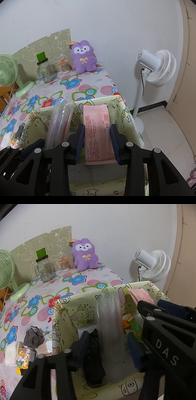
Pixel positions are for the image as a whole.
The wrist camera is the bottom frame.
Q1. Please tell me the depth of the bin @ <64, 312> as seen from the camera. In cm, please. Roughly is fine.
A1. 15 cm.

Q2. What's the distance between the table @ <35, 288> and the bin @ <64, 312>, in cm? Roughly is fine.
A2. 40 cm.

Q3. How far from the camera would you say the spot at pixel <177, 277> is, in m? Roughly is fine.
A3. 0.75 m.

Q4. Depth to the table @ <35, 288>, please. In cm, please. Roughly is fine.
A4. 42 cm.

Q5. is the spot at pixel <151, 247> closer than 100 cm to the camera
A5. Yes.

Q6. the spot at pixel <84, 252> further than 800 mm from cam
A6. No.

